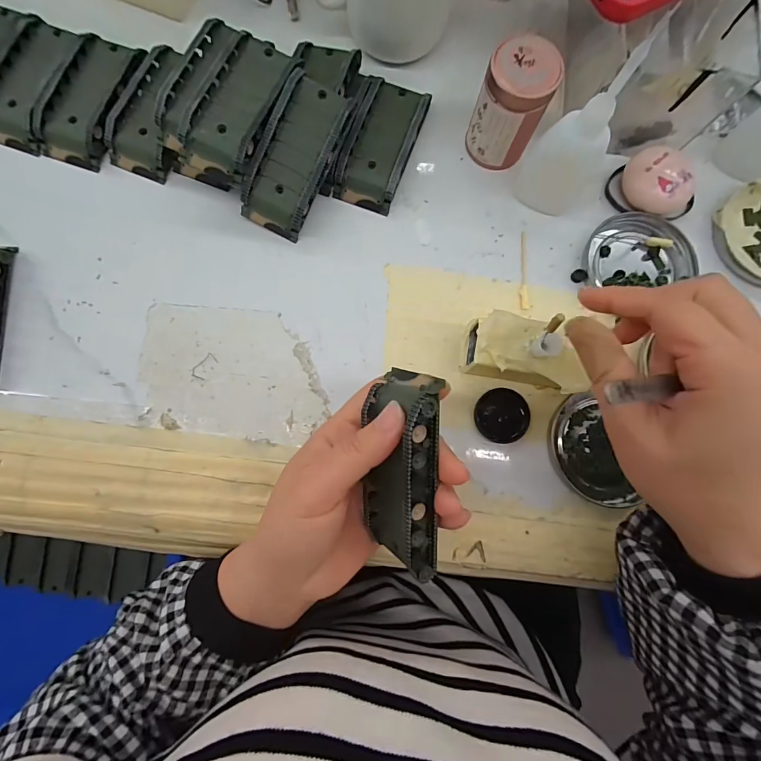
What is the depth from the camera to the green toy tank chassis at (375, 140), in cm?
28.6
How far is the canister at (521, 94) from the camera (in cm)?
26.8
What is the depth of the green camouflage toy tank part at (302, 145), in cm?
26.3
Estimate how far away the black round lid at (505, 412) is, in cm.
26.5
